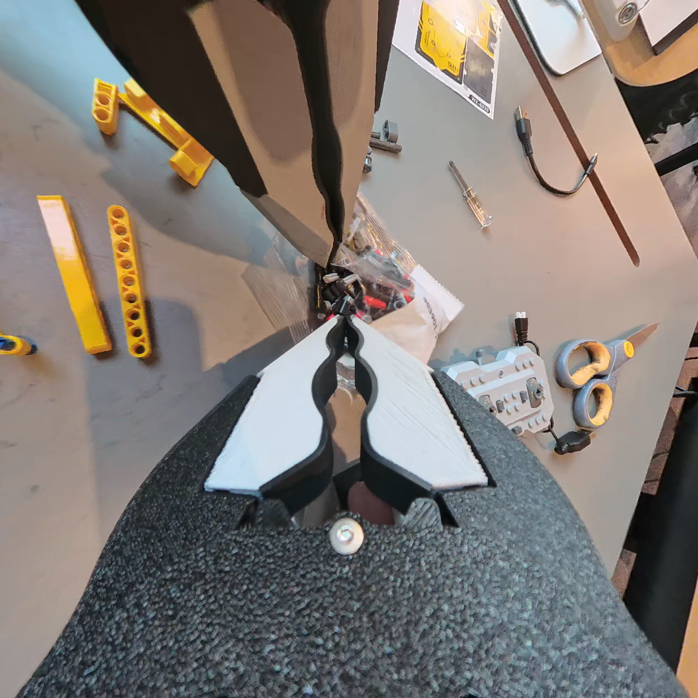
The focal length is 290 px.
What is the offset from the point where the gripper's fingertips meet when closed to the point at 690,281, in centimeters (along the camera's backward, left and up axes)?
(-28.1, -50.7, 8.6)

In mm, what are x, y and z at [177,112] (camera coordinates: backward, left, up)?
(-67, 39, 54)

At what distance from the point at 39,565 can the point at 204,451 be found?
0.122m

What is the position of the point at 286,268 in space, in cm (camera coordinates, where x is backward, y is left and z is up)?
(-17.7, 3.8, 4.9)

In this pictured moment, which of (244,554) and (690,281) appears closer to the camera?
(244,554)

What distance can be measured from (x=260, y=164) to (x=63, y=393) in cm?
13.1

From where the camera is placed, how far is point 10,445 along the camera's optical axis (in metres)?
0.120

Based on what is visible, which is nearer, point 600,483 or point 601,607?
point 601,607

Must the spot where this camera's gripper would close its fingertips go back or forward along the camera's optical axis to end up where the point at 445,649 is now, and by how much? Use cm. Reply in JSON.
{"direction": "back", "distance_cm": 11.3}

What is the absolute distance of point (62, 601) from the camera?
4.78 inches

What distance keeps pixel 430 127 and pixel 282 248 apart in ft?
0.566

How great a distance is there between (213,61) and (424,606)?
0.370 ft

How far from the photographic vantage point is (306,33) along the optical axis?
8.2 cm

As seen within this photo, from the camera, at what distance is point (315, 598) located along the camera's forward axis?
4.4 centimetres

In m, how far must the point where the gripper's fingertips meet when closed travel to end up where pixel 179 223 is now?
0.103

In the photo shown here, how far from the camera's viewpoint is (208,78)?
2.62 inches

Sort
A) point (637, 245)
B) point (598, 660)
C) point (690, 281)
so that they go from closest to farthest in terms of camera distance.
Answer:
1. point (598, 660)
2. point (637, 245)
3. point (690, 281)

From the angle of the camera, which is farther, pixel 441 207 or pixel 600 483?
pixel 600 483

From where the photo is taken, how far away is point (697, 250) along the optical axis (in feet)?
6.989

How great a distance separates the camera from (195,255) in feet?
0.512

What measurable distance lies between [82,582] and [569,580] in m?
0.179

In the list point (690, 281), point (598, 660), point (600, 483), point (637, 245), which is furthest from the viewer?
point (690, 281)

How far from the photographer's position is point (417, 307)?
0.180 meters

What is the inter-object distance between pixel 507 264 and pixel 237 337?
0.238 meters

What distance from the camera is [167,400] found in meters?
0.145

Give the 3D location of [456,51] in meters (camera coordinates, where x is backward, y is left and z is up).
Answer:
(-0.262, -0.096, 0.265)

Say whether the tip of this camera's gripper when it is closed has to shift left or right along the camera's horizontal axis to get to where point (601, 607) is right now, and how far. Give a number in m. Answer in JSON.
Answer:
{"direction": "right", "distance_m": 0.041}
